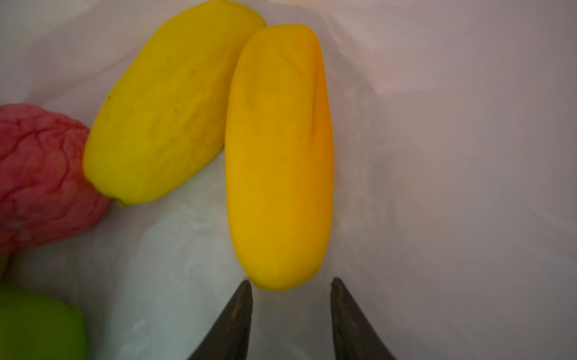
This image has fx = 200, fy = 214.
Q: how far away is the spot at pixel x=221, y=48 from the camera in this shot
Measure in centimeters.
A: Around 10.5 cm
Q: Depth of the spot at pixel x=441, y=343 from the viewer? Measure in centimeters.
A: Around 9.0 cm
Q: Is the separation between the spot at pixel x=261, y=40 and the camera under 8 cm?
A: No
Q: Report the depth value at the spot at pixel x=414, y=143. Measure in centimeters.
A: Around 11.9 cm
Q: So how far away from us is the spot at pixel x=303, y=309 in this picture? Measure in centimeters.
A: Around 10.1 cm
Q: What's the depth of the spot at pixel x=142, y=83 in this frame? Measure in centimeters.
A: Around 9.4 cm
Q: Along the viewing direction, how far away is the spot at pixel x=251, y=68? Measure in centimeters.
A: Around 9.3 cm
